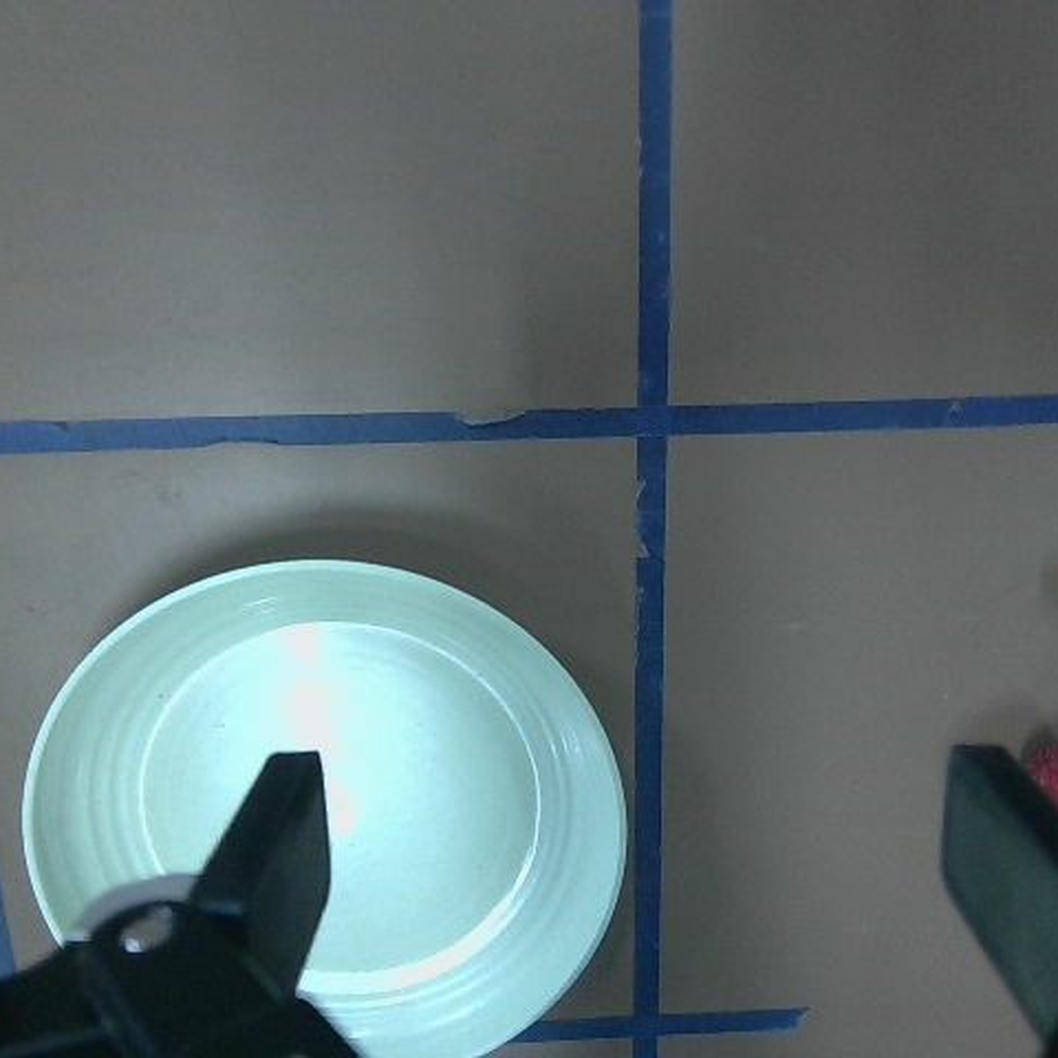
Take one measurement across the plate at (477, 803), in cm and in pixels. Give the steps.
True span ≈ 19.4 cm
Edge pixels: (63, 689), (615, 900)
Span in pixels = √((615 − 63)² + (900 − 689)²) = 591 px
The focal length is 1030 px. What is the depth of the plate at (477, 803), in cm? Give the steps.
Depth = focal length × true span ÷ span in pixels = 1030 × 19.4 ÷ 591 = 33.8 cm
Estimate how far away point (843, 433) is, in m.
0.339
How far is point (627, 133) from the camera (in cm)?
31.1
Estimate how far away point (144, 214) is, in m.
0.310
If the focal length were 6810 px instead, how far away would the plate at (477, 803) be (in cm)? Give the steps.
Depth = focal length × true span ÷ span in pixels = 6810 × 19.4 ÷ 591 = 223.5 cm
